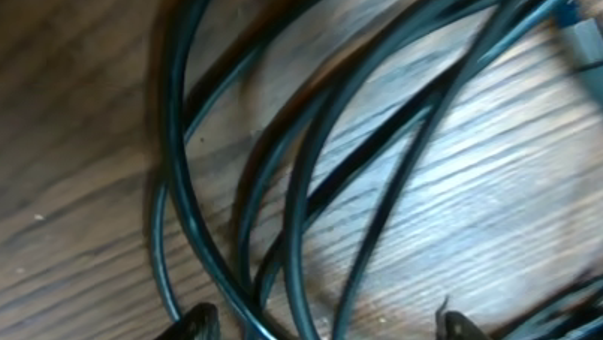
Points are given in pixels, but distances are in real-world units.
How far apart, point to point, are point column 193, row 81 and point column 427, row 159?
Approximately 6.0 cm.

Between point column 174, row 126 and point column 597, row 330, which is nearer the lens?
Point column 174, row 126.

camera to point column 585, row 132 distance pls
Approximately 12.2 cm.

Which sits further from the lens, point column 427, row 159 or point column 20, row 75?
Point column 427, row 159.

